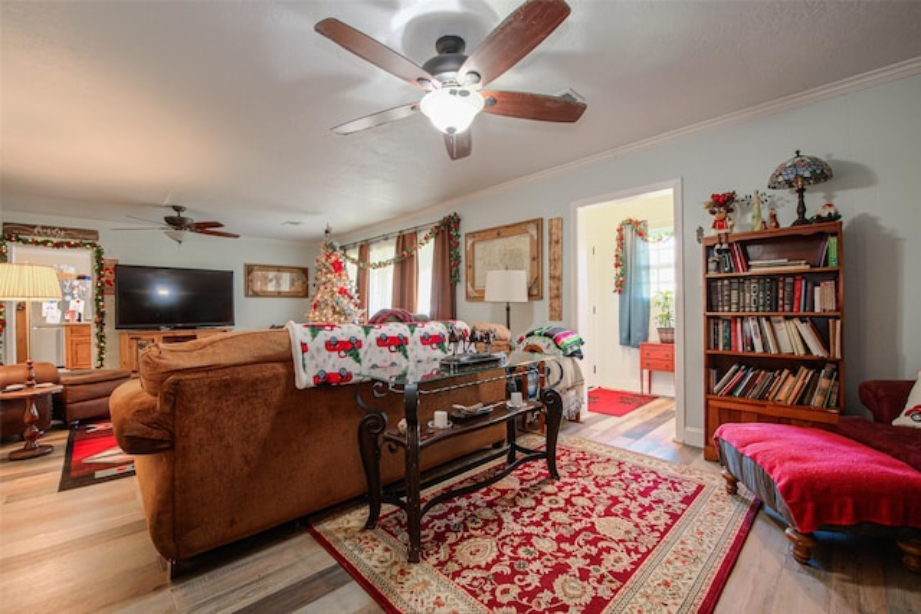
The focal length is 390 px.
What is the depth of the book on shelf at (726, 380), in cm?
269.3
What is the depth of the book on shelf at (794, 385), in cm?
241.4
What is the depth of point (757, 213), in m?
2.621
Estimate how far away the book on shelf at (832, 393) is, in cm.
229.5
